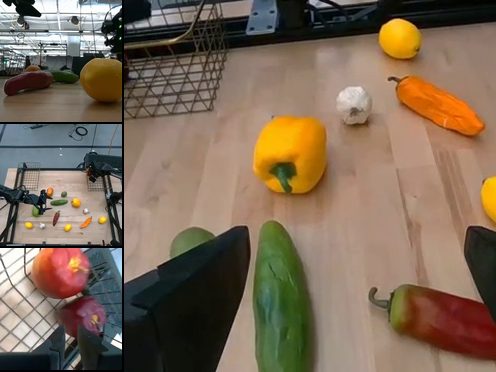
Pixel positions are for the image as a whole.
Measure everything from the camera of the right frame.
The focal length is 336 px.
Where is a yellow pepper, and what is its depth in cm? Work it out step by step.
Location: (291, 153)
Edge pixels: (288, 192), (292, 116)
Size in pixels = sqrt((292 - 288)^2 + (192 - 116)^2) = 76 px
Real size: about 8.0 cm
Depth = focal length * real size / size in pixels = 336 * 8.0 / 76 = 35.4 cm
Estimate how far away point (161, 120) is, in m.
0.48
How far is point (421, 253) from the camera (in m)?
0.32
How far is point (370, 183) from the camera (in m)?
0.38
